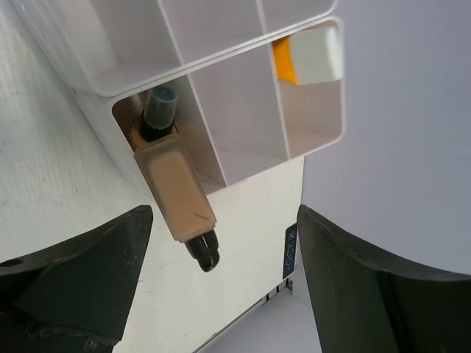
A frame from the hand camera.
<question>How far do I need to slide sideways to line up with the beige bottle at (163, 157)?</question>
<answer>Just about 4.0cm left.</answer>
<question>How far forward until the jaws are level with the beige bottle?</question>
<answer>About 4.4cm.</answer>
